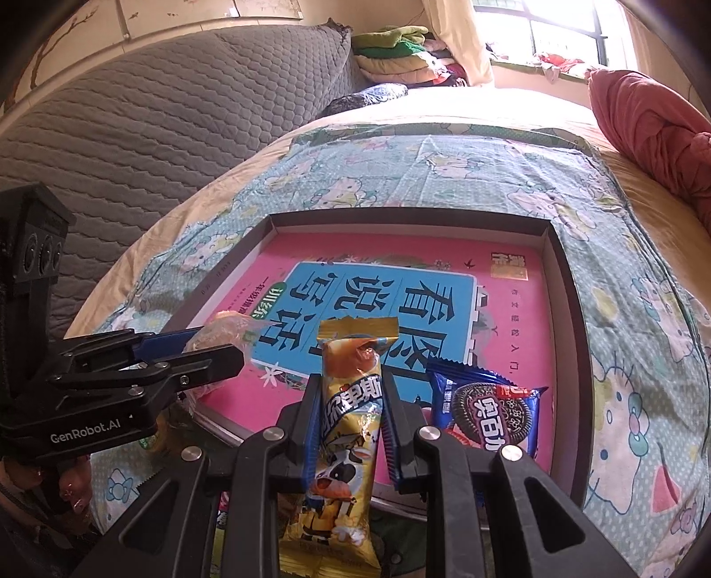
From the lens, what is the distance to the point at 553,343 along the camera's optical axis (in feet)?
0.463

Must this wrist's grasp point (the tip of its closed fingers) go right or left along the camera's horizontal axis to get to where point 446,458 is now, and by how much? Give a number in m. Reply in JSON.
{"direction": "right", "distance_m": 0.025}

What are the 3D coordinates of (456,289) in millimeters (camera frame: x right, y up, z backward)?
(77, 16, -193)

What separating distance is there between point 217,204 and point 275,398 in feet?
1.442

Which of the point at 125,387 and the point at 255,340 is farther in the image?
the point at 255,340

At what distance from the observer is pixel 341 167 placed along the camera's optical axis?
1.390 feet

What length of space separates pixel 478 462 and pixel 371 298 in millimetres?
152

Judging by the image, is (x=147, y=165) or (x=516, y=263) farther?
(x=147, y=165)

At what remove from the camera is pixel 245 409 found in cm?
16.4

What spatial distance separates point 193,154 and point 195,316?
617mm

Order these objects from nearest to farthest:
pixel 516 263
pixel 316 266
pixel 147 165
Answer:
pixel 516 263 → pixel 316 266 → pixel 147 165

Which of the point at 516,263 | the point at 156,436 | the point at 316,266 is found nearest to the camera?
the point at 156,436

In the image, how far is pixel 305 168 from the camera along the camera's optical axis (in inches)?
18.47

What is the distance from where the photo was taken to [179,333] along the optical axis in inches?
5.98

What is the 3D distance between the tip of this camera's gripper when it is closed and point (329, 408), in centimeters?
3.3

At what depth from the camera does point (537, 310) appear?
0.529ft

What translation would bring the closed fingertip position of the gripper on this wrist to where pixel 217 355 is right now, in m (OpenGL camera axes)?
(-0.071, 0.013, 0.000)

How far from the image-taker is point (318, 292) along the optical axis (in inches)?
8.87

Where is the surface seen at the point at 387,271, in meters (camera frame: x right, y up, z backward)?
(0.029, 0.033, -0.223)

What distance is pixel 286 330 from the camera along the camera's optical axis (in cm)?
20.4

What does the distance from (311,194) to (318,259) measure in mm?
171

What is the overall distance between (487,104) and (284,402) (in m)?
1.026

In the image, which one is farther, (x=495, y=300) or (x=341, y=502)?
(x=495, y=300)

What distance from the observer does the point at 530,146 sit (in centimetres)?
36.2

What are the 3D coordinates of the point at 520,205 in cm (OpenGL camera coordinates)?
(19.2, 12.2, -25.2)

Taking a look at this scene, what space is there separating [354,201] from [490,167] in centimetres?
21.2

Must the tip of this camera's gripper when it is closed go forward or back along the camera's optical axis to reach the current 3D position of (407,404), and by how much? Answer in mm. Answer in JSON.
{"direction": "back", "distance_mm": 35}
